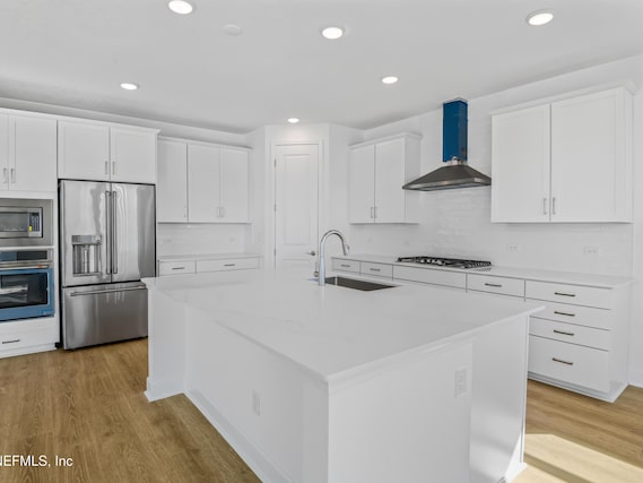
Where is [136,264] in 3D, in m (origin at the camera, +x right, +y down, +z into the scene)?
(-2.05, 0.25, 4.12)

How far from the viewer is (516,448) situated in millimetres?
1935

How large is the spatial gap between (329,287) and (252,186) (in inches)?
129

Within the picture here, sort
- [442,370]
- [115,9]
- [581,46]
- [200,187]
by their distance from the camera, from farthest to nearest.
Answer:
[200,187] > [581,46] > [115,9] > [442,370]

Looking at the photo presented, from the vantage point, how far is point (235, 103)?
4132 mm

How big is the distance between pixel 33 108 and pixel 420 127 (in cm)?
437

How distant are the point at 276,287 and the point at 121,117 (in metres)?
3.59

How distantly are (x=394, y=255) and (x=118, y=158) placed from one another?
3.47m

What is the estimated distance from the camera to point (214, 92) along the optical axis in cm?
377

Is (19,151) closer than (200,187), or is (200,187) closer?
(19,151)

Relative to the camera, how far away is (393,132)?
198 inches

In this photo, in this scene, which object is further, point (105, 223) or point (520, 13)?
point (105, 223)

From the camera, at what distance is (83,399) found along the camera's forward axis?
8.88ft

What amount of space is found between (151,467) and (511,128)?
376 centimetres

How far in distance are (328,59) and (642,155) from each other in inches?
102

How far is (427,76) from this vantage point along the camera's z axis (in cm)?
345

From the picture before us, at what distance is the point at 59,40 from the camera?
266 cm

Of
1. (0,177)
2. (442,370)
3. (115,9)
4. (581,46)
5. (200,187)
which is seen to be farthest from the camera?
(200,187)

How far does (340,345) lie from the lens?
126cm

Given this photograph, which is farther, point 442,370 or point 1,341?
point 1,341

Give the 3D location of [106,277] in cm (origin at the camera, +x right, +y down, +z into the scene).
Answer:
(-228, 38, 394)

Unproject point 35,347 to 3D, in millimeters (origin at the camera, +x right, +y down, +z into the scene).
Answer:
(-2869, 1065, 3710)

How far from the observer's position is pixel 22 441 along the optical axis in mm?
2177
